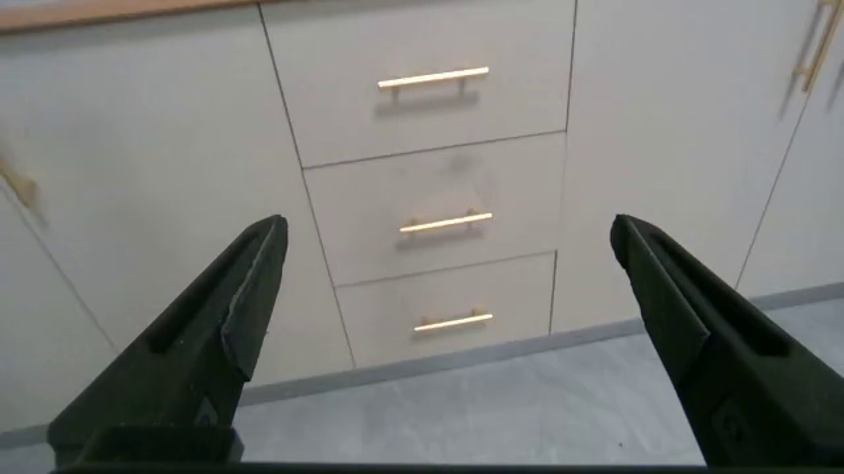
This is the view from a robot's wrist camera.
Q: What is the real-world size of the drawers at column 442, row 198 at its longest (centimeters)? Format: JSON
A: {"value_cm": 39.2}
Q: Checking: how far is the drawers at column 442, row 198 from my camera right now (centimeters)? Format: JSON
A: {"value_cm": 68.4}
